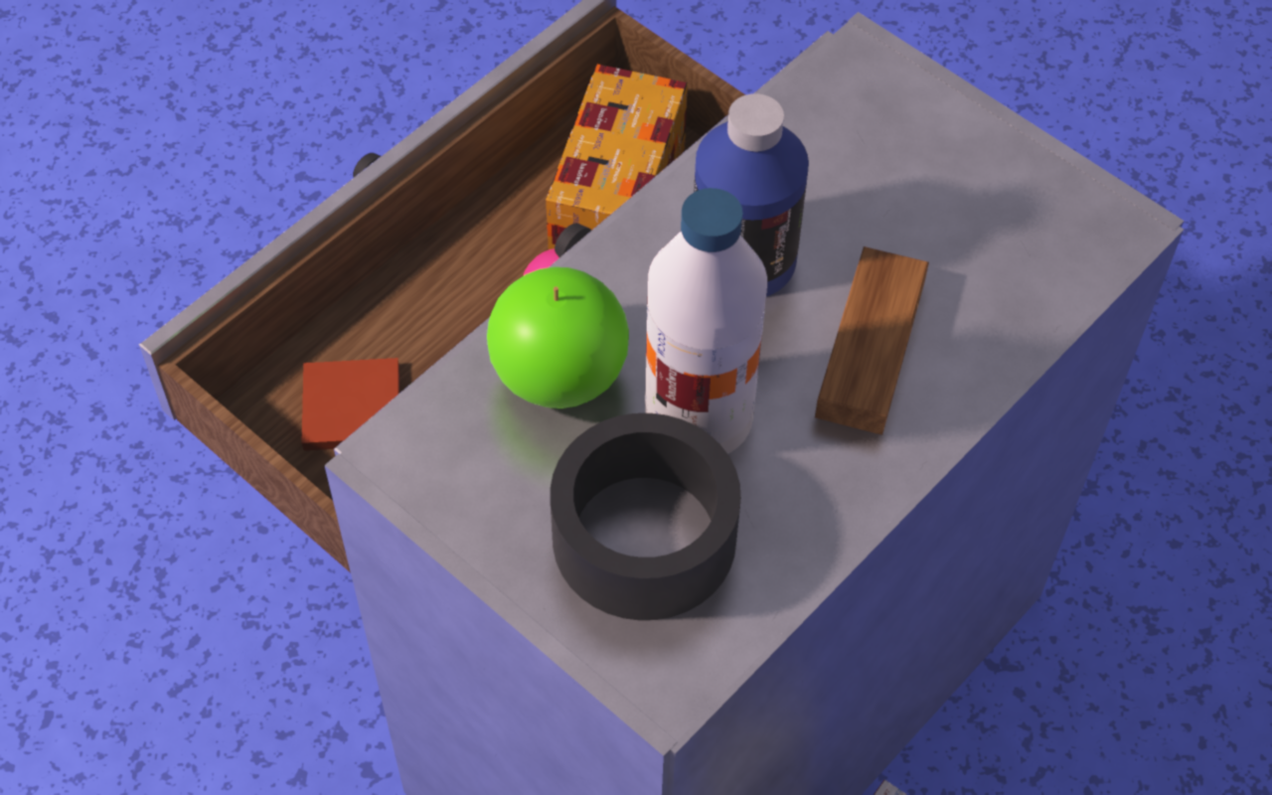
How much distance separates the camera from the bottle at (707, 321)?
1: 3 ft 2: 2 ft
1

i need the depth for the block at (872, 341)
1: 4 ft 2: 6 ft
1

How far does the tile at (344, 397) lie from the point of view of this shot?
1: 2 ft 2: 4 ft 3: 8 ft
2

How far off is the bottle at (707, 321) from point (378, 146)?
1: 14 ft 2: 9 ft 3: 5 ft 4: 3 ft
4

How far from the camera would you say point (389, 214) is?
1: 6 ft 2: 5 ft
2

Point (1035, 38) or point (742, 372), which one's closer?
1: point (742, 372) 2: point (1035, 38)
1

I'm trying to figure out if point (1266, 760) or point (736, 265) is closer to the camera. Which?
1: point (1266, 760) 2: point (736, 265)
2

